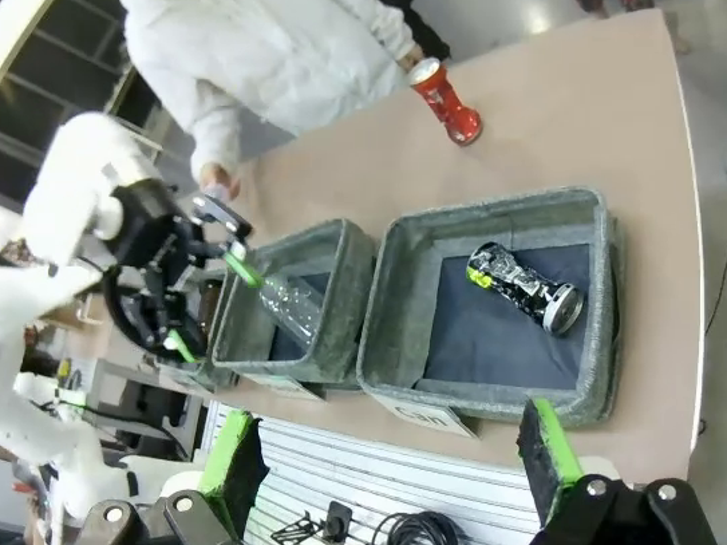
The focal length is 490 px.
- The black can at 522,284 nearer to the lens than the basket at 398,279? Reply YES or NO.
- YES
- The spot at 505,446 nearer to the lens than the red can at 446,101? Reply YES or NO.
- YES
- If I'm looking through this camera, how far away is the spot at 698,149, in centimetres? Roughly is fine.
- approximately 119 cm
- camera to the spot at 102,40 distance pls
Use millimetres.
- approximately 5967 mm
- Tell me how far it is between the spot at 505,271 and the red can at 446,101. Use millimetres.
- approximately 262 mm
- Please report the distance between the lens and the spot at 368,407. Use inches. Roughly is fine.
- approximately 25 in
